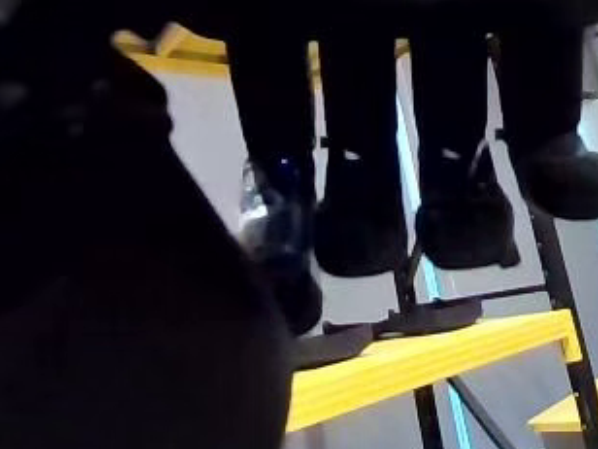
Question: Let me know the depth of point (243, 249). No need to be exact.
Answer: 68 mm.

Question: Which is further into the scene, point (441, 245) or point (567, 80)?
Answer: Point (441, 245).

Question: Compare the depth of point (282, 234) and point (218, 325). Which is farther?
Answer: Point (282, 234).

